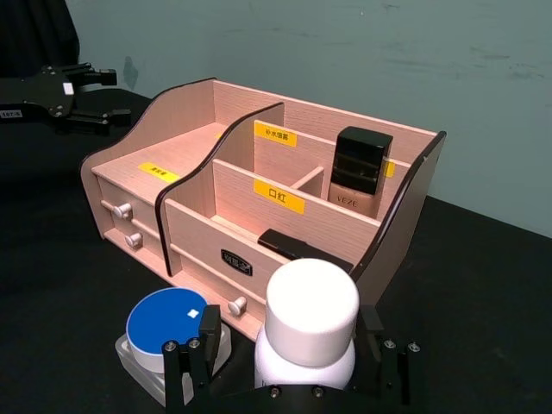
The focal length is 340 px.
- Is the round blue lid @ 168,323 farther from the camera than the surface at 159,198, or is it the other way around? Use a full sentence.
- Checking the round blue lid @ 168,323 against the surface at 159,198, the farther from the camera turns out to be the surface at 159,198.
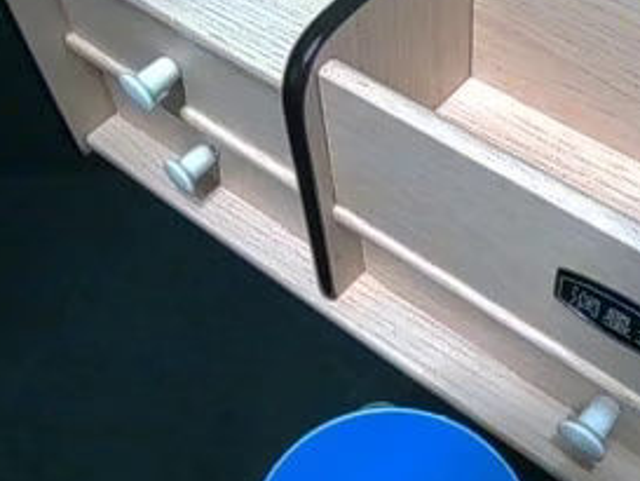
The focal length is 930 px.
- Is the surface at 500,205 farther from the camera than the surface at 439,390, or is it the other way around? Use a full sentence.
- Checking the surface at 500,205 against the surface at 439,390, the farther from the camera turns out to be the surface at 439,390.
